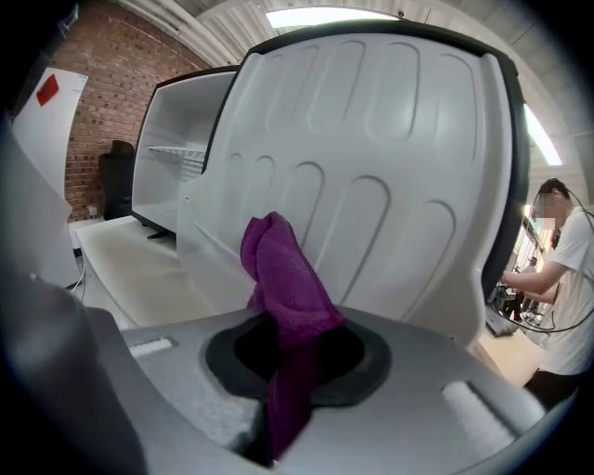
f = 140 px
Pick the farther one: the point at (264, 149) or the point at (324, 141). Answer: As for the point at (264, 149) and the point at (324, 141), the farther away is the point at (264, 149).
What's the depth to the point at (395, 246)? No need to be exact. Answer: The distance between the camera and the point at (395, 246) comes out to 0.10 m.
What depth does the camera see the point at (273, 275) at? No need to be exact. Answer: The z-distance from the camera to the point at (273, 275) is 0.10 m.
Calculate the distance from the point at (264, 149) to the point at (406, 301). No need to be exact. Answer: The segment joining the point at (264, 149) and the point at (406, 301) has a length of 0.21 m.
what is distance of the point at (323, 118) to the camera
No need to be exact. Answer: Relative to the camera, the point at (323, 118) sits at a depth of 0.11 m.
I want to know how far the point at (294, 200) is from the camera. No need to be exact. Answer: The estimated depth of the point at (294, 200) from the camera is 0.14 m.
